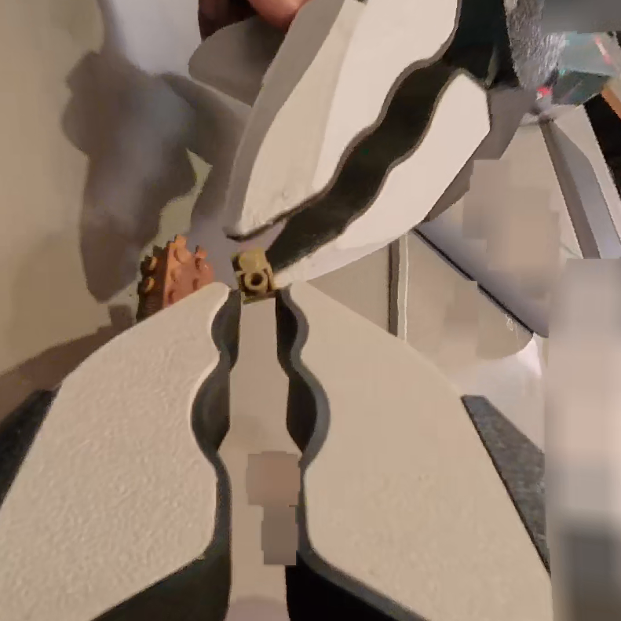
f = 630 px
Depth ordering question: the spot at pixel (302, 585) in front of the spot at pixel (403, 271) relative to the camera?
Yep.

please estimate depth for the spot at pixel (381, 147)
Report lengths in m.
0.173 metres.

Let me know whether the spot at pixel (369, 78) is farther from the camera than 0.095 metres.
Yep.

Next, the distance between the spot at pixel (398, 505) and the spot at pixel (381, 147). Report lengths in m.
0.116 metres.

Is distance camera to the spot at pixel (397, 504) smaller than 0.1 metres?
Yep.

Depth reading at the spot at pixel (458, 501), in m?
0.079 metres.

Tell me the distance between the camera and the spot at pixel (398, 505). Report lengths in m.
0.078 metres.

